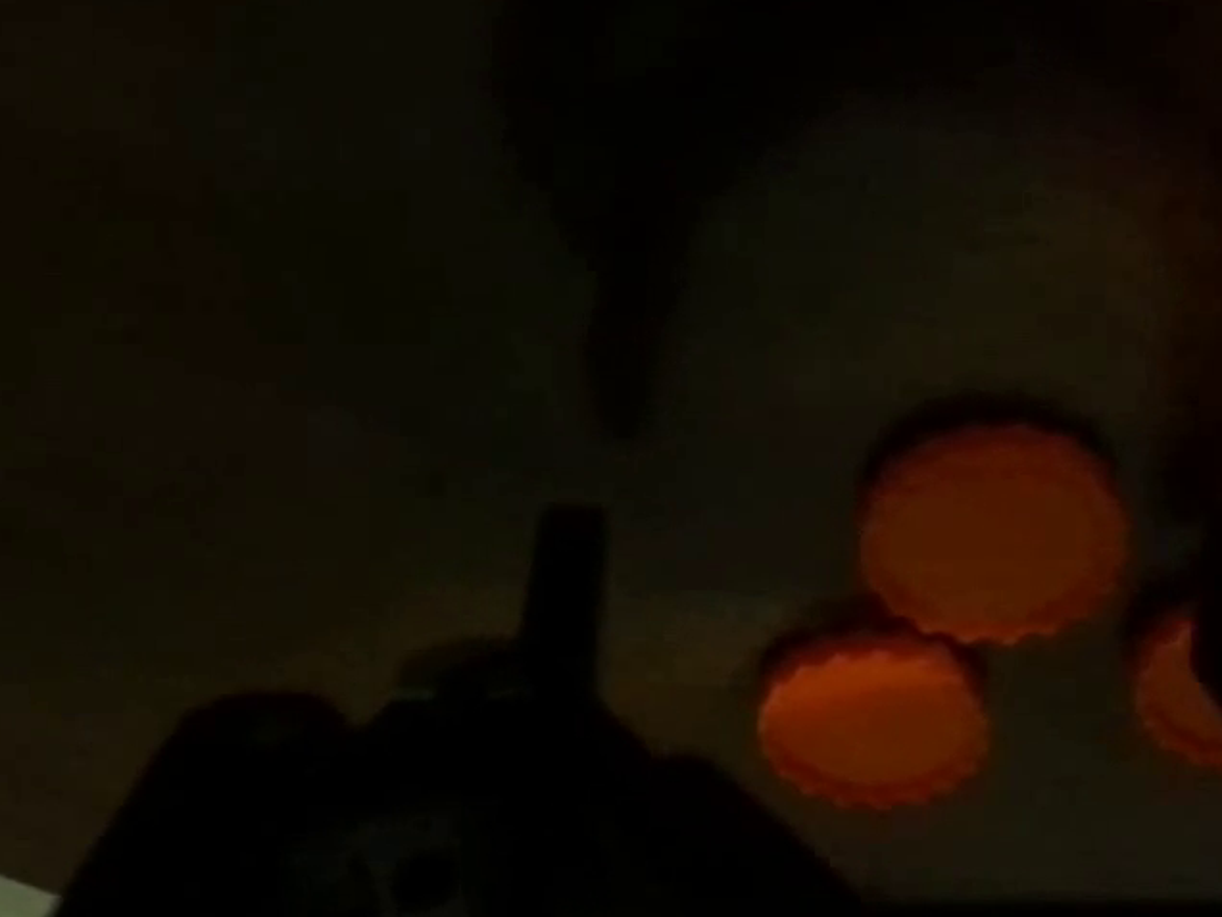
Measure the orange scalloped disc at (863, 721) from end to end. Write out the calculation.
Actual span ≈ 3.0 cm
Edge pixels: (757, 729), (983, 714)
Apparent span = √((983 - 757)² + (729 - 714)²) = 226 px
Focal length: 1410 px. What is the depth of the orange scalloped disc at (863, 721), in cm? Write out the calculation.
Distance = focal length × actual span / apparent span = 1410 × 3.0 / 226 = 18.7 cm
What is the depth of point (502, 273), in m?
0.157
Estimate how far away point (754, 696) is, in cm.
19.8
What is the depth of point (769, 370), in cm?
16.0
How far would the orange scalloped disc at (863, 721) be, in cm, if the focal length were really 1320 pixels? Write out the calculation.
Distance = focal length × actual span / apparent span = 1320 × 3.0 / 226 = 17.5 cm
